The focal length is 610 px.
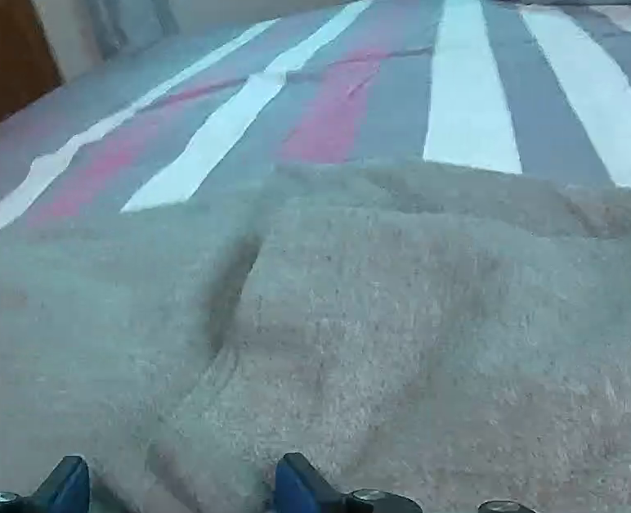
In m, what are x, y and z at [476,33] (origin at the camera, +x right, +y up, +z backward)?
(0.178, 0.235, -0.603)

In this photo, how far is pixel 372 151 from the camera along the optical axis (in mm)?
368

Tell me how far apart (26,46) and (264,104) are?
5.317 ft

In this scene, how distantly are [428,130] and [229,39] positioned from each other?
0.752 m

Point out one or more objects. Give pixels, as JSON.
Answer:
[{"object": "pants", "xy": [429, 348]}]

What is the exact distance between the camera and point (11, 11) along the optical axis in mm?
1707

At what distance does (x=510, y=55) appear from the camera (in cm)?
50.7

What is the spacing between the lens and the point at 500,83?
0.440m

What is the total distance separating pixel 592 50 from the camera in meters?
0.478

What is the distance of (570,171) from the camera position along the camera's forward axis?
287 millimetres

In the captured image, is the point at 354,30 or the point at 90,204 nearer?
the point at 90,204

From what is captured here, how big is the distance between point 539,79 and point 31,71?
1831 millimetres

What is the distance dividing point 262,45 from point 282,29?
130 mm

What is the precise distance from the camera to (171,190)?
397 millimetres

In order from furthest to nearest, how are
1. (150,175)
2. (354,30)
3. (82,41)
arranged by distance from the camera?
1. (82,41)
2. (354,30)
3. (150,175)

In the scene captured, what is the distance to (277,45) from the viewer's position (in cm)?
83.9

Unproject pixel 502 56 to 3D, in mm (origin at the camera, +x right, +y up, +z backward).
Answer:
(170, 177, -503)

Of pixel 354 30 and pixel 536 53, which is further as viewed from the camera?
pixel 354 30
